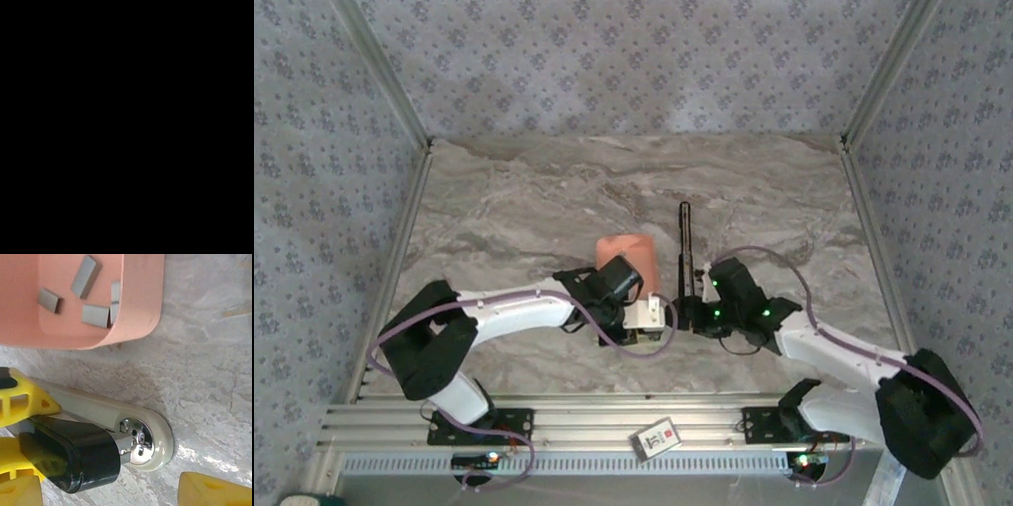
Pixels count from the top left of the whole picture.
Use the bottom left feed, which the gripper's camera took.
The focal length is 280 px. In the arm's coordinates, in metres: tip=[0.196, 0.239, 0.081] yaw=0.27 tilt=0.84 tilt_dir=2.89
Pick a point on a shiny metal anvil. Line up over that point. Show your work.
Shiny metal anvil: pixel (140, 438)
Spot straight below the gripper: (200, 443)
Gap right in the image ≈ -0.032 m
Gap up in the image ≈ 0.000 m
Image right, in the arm's axes = (cos(yaw), sin(yaw)) = (cos(0.27), sin(0.27)) = (0.964, 0.267)
Image up, in the arm's axes = (-sin(yaw), cos(yaw)) = (-0.267, 0.964)
Move = gap right × image right + gap up × image up = -0.032 × (0.964, 0.267) + 0.000 × (-0.267, 0.964) = (-0.031, -0.009) m
Target = tip + move = (0.196, 0.239) + (-0.031, -0.009) = (0.165, 0.230) m
Length of the move = √((-0.031)² + (-0.009)²) = 0.032 m
Already lined up (within 0.02 m)? 0.032 ≥ 0.02, so no
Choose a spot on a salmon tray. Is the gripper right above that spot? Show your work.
Salmon tray: pixel (22, 299)
Spot straight below the gripper: (200, 443)
Gap right in the image ≈ -0.134 m
Gap up in the image ≈ 0.095 m
Image right, in the arm's axes = (cos(yaw), sin(yaw)) = (cos(0.27), sin(0.27)) = (0.964, 0.267)
Image up, in the arm's axes = (-sin(yaw), cos(yaw)) = (-0.267, 0.964)
Move = gap right × image right + gap up × image up = -0.134 × (0.964, 0.267) + 0.095 × (-0.267, 0.964) = (-0.155, 0.056) m
Target = tip + move = (0.196, 0.239) + (-0.155, 0.056) = (0.041, 0.295) m
Length of the move = √((-0.155)² + 0.056²) = 0.165 m
Lined up (within 0.02 m)? 0.165 ≥ 0.02, so no
